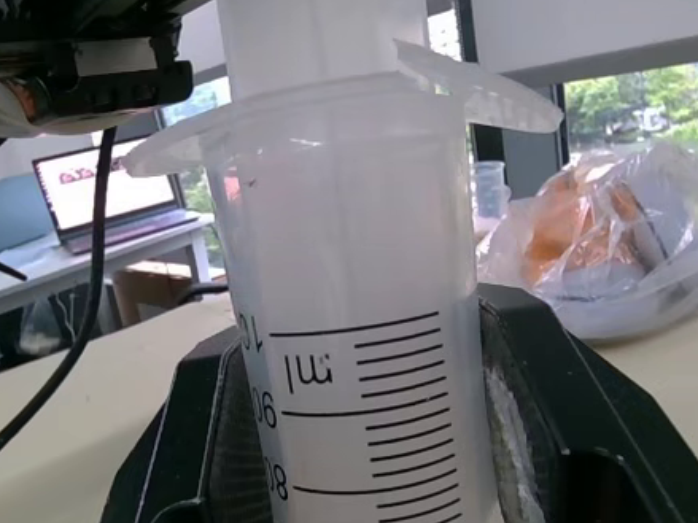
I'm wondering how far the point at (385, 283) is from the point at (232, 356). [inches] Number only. 1
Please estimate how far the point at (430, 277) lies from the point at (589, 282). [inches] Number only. 16
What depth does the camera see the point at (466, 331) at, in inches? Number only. 3
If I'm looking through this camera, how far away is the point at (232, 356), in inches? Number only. 3
